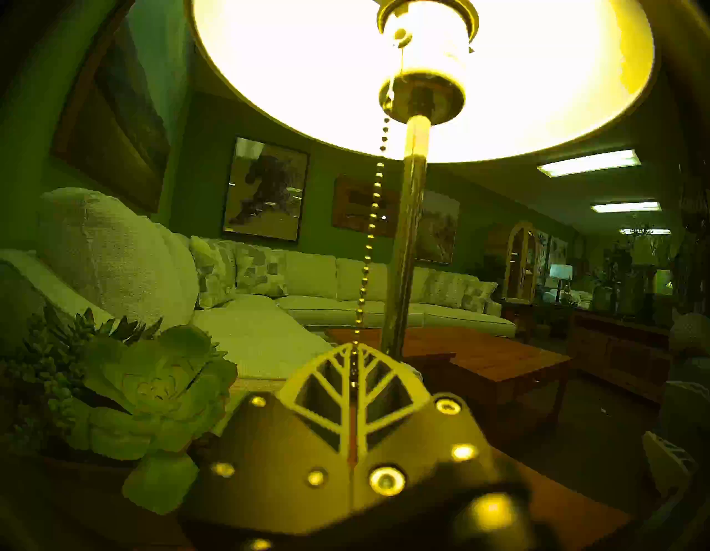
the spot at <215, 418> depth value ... 18.6 centimetres
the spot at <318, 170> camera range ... 273.4 centimetres
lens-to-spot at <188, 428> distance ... 17.5 centimetres
